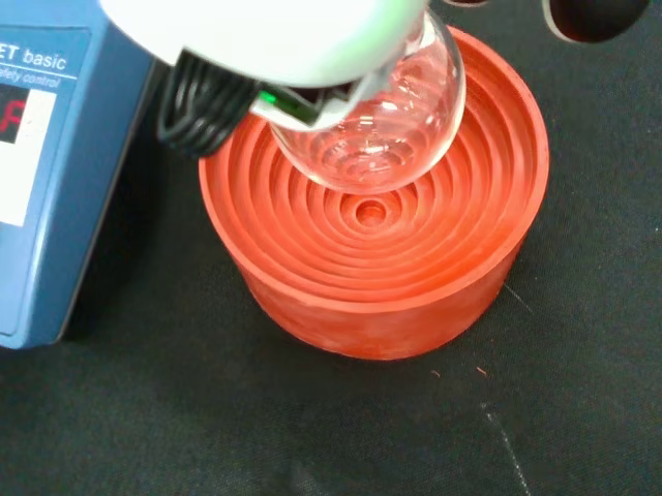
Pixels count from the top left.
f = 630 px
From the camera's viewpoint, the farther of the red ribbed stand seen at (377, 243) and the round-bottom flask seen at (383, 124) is the red ribbed stand.
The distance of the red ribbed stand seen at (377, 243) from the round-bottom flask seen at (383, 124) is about 4.5 centimeters.
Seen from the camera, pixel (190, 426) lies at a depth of 19.4 centimeters.
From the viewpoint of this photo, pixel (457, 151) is 18.8 centimeters away.
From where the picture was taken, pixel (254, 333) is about 20.5 centimeters away.
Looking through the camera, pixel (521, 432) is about 18.7 centimeters away.
